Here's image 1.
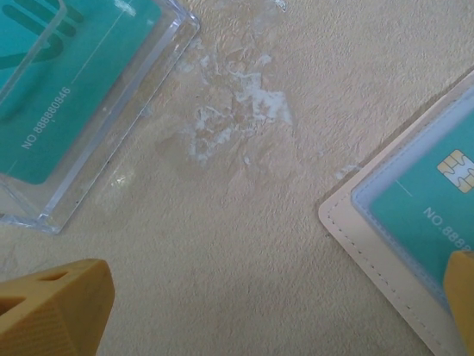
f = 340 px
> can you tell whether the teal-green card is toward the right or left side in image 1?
left
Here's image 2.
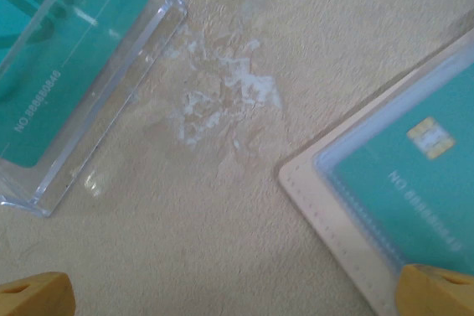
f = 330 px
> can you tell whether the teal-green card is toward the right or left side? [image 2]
right
